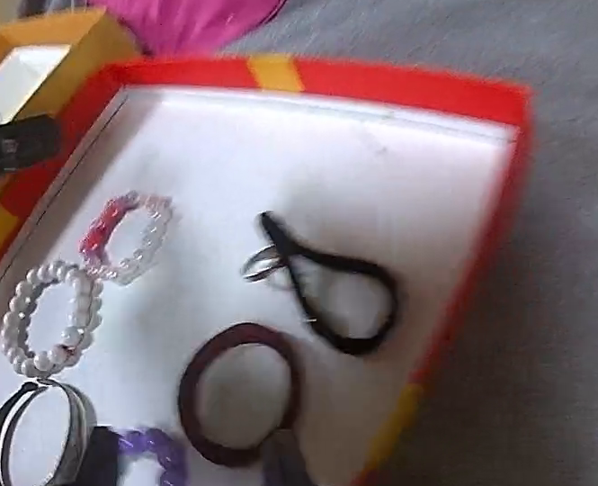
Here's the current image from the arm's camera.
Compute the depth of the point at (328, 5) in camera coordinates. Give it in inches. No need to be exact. About 12 inches.
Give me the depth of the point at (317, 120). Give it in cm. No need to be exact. About 25 centimetres.
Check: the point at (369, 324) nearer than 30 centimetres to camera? Yes.
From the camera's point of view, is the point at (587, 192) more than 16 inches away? No.
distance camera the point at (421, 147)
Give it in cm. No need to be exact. About 22 centimetres.
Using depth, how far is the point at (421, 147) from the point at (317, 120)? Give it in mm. About 55 millimetres.
